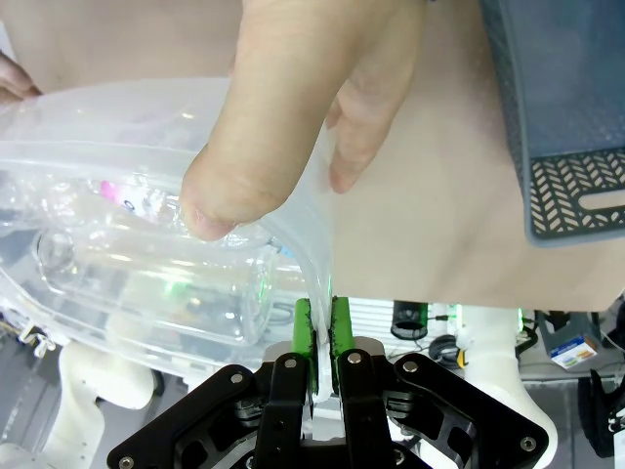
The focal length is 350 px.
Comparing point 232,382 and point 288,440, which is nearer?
point 288,440

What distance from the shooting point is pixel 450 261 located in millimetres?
474

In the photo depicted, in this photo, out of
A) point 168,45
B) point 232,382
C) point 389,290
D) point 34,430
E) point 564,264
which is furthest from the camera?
point 34,430

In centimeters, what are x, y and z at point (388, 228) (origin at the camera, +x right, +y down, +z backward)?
(9.8, -1.8, -45.5)

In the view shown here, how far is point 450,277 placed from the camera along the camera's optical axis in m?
0.500

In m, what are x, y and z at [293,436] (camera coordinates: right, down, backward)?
(-0.005, 0.048, -0.079)

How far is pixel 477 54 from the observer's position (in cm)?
27.1

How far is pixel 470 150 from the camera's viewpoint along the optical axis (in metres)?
0.347

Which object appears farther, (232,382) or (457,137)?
(457,137)

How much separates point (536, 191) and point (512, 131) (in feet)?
0.221

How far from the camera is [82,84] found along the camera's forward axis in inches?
14.71

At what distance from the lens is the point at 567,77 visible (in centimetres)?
25.6

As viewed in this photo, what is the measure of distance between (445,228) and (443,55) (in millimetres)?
222

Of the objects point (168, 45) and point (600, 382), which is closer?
point (168, 45)

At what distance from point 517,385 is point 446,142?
0.456 meters

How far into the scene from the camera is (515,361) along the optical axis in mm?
562

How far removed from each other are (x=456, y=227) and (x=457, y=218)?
0.049ft

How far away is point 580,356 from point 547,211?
5.232 feet

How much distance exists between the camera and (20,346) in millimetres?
2935

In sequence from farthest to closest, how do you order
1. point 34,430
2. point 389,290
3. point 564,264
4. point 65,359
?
1. point 34,430
2. point 65,359
3. point 389,290
4. point 564,264

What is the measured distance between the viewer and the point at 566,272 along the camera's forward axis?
0.436m

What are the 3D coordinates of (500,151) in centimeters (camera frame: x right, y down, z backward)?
(20.2, -9.6, -33.7)

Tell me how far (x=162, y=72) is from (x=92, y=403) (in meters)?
0.782
